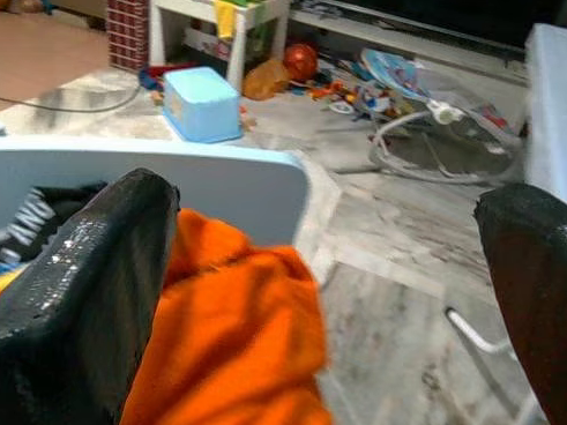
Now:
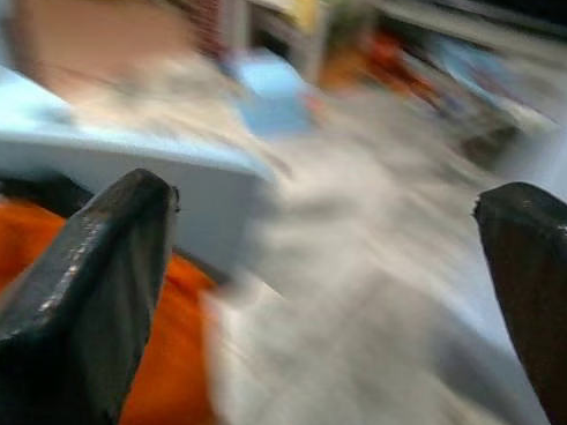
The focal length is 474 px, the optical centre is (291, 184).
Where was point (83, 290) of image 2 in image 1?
on the gripper
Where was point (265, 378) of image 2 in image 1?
hidden
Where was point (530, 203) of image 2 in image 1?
on the gripper
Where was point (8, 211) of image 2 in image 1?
hidden
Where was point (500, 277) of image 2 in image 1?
on the gripper
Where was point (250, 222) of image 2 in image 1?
[291, 212]
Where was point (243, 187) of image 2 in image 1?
[287, 179]
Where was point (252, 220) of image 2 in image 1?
[294, 209]
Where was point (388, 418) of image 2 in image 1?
[375, 392]
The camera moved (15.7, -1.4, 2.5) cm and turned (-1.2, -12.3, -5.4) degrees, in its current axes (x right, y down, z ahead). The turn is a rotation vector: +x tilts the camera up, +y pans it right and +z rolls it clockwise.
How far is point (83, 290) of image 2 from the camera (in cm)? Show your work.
Same point in image 1: it moves with the camera, so can't triangulate
Depth by eye ≈ 6.2 cm
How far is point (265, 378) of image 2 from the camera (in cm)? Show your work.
Same point in image 1: hidden, so can't triangulate
Depth by eye ≈ 95.9 cm
